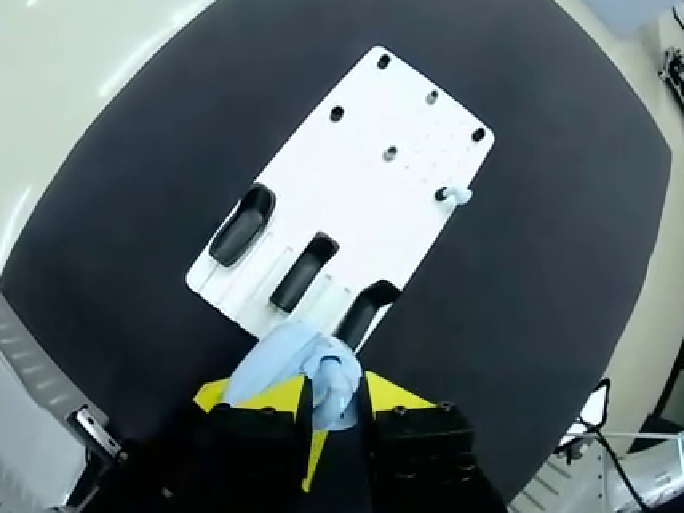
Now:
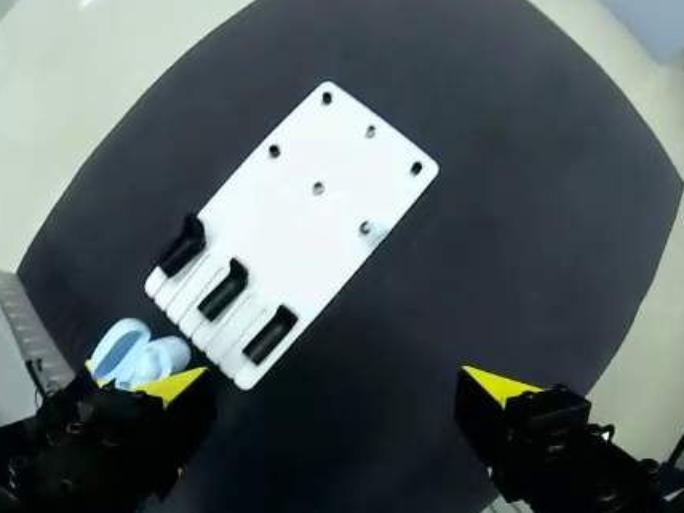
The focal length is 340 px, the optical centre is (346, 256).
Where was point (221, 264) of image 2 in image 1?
[286, 243]
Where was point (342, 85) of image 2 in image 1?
[393, 50]
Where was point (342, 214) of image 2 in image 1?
[417, 181]
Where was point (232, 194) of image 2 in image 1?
[294, 161]
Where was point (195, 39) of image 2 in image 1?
out of view
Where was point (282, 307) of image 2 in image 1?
[379, 284]
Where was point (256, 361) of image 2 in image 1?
[352, 348]
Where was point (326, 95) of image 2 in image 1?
[384, 57]
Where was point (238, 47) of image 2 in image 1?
[269, 5]
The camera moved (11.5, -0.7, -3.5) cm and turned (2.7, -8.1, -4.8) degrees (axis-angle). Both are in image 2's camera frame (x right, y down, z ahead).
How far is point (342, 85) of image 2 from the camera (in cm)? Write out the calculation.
Match in image 1: (393, 50)
Lens distortion: too large to triangulate
Estimated depth ≈ 34.2 cm
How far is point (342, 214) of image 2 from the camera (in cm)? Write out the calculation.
Match in image 1: (417, 181)
Lens distortion: small
Without the rotation = (417, 181) rotated by (-2.7, 8.1, 4.8) degrees = (474, 203)
Parallax in x = 474 - 342 = 132 px
Pixels from centre = 474 - 346 = 128 px
Depth = (focal length × move right - pixels from centre × move ahead) / parallax = (340 × 11.5 - 128 × (-3.5)) / 132 = (3910 - (-448)) / 132 = 4358 / 132 = 33.0 cm
